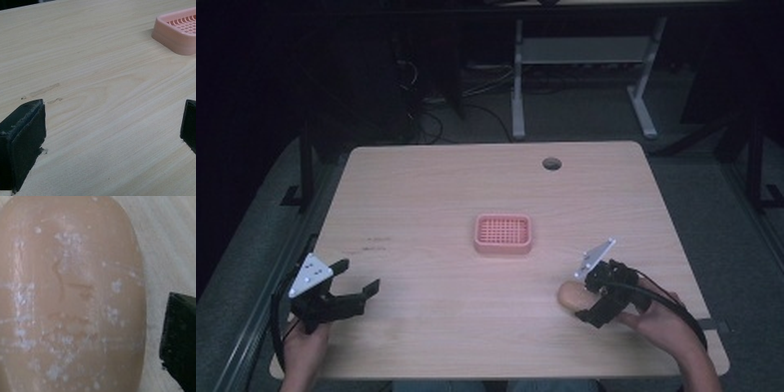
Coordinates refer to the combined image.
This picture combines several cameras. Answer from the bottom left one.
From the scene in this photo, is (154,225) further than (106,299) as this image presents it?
Yes

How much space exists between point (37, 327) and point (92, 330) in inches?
0.71

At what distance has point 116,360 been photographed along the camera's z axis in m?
0.106

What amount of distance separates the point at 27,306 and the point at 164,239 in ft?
0.232

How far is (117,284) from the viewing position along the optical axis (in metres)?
0.108

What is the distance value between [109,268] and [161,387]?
6.0 cm

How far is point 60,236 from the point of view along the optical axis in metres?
0.103

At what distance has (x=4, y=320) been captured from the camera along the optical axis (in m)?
0.098

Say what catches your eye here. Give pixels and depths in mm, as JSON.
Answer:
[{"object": "soap bar", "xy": [64, 308], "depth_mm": 101}]

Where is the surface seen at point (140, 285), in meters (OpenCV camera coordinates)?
(0.014, -0.003, 0.114)

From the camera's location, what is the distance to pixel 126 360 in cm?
10.8

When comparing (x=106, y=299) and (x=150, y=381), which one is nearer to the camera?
(x=106, y=299)

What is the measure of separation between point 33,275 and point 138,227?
5.8cm

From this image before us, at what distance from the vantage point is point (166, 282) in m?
0.140

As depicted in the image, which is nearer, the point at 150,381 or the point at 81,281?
the point at 81,281

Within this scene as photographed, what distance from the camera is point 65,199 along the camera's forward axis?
10.8 cm

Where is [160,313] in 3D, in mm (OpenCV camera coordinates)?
(25, 8, 139)

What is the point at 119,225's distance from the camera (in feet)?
0.368
